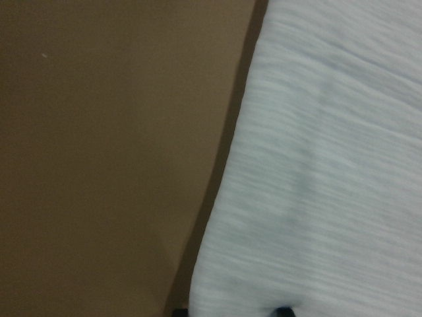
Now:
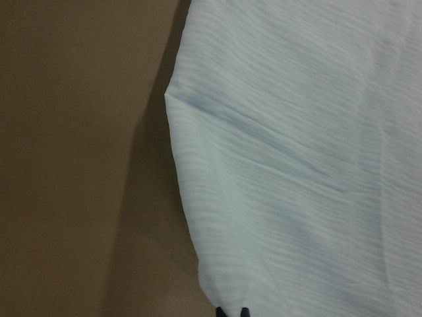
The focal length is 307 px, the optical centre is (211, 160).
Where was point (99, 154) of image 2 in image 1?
[181, 144]
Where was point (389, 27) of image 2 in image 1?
out of view
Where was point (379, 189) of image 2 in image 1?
out of view
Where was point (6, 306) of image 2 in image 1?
out of view
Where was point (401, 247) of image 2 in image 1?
out of view
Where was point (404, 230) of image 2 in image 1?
out of view
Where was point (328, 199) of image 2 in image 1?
out of view
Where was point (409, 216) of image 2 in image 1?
out of view
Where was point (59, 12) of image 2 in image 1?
out of view
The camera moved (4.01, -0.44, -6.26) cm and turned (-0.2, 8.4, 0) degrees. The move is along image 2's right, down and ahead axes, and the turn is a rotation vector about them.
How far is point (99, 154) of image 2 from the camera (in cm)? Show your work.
In image 1: (181, 144)
Lens distortion: small
With the camera's turn undone = (181, 144) rotated by (0.2, -8.4, 0) degrees = (135, 142)
Parallax in x = 135 − 99 = 36 px
Pixels from centre = 135 − 211 = -76 px
Depth = (focal length × move right − pixels from centre × move ahead) / parallax = (307 × 4.01 − (-76) × (-6.26)) / 36 = (1231.07 − 475.76) / 36 = 755.31 / 36 = 21.0 cm
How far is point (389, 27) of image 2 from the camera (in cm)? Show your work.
In image 1: out of view, so can't triangulate
Depth ≈ 27.2 cm
